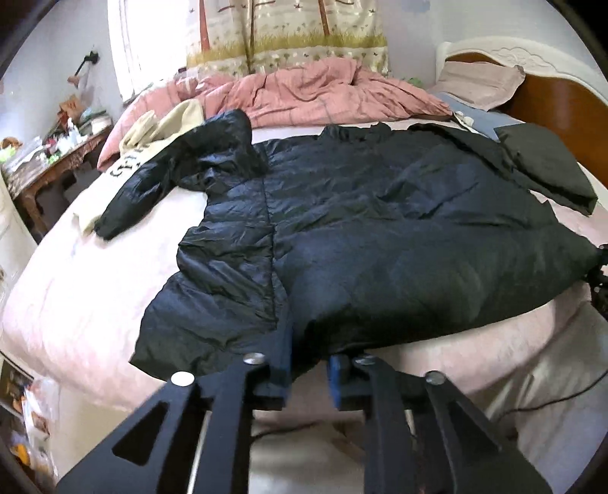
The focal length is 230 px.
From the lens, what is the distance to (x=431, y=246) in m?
0.15

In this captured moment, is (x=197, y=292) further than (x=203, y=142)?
No

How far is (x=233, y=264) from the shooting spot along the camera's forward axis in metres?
0.22

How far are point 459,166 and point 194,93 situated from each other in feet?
2.81

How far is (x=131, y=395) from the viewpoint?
14.3 cm

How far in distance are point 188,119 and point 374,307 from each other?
2.596ft

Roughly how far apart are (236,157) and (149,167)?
0.24 m

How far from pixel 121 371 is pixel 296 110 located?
2.557ft

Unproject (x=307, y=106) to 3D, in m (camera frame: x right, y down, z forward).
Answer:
(0.017, -0.484, 0.659)

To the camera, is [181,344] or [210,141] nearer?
[181,344]

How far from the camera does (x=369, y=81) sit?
693 millimetres

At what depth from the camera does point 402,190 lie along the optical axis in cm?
28.2

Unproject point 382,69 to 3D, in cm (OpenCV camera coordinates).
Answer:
(50.6, -116.3, 107.4)

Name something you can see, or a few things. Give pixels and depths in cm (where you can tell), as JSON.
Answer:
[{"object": "pink-sheeted bed", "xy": [76, 289]}, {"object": "pillow", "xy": [479, 84]}, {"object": "crumpled pink quilt", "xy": [323, 95], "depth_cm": 68.0}, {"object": "black puffer jacket", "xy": [380, 236]}, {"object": "folded dark garment", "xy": [543, 163]}]

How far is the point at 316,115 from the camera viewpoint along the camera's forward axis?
62.9 cm

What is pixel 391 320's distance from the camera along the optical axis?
119 mm

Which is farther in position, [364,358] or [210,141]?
[210,141]

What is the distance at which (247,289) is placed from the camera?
19.6 centimetres
